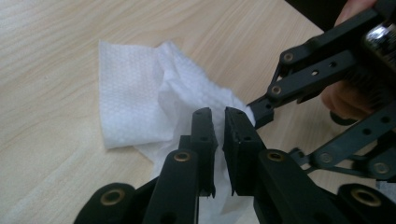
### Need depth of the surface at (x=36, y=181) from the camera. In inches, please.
around 4.3 in

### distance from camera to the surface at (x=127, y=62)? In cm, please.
around 16.1 cm

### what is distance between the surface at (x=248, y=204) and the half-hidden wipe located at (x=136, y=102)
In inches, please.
around 4.3 in

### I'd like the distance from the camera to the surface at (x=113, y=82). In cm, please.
around 15.0 cm

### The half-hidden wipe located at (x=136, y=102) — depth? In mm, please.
around 150 mm

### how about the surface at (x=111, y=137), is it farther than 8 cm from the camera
yes

